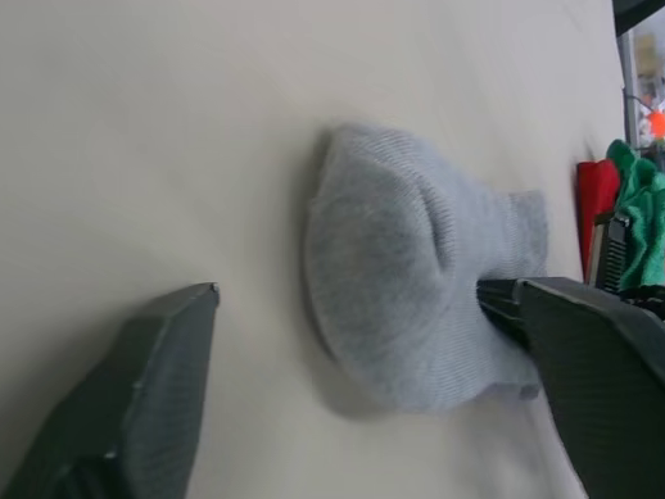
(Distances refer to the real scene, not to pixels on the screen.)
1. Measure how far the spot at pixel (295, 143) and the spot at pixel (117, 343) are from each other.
2.6 in
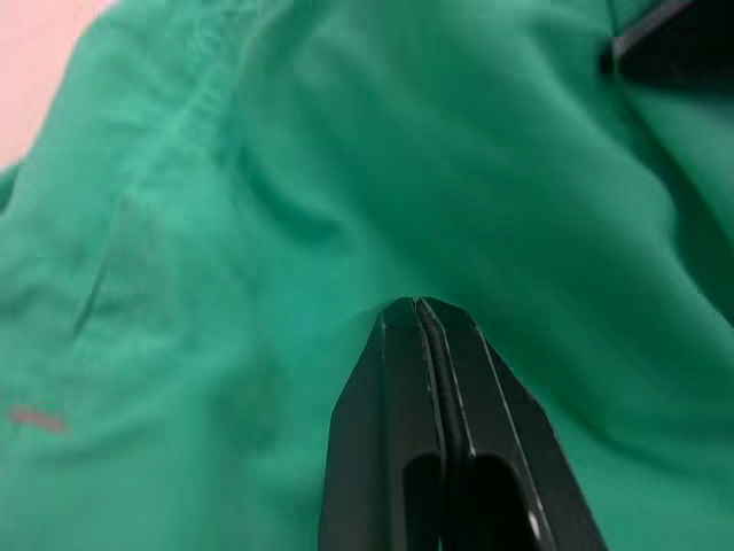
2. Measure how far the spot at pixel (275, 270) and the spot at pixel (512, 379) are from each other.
2.1 in
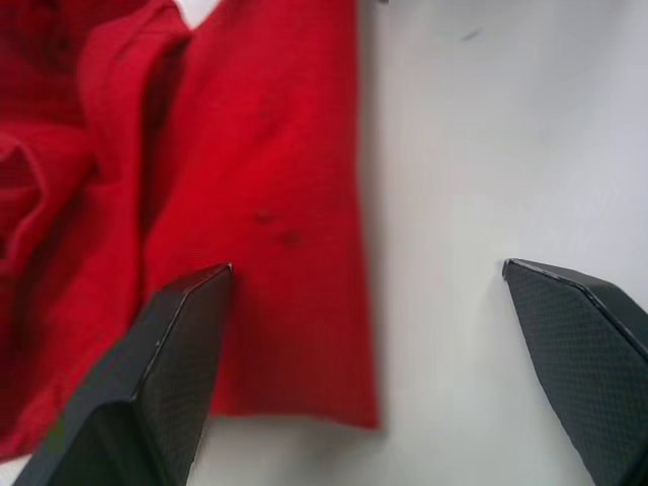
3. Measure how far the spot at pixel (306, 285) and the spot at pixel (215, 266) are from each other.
0.9 in
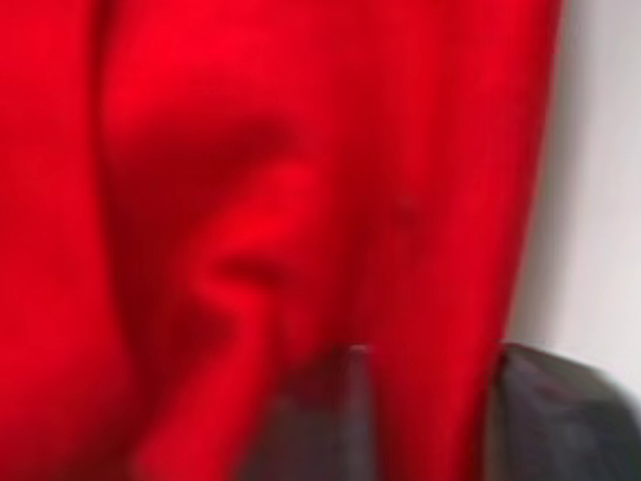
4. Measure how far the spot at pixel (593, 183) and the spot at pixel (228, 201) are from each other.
1.7 in
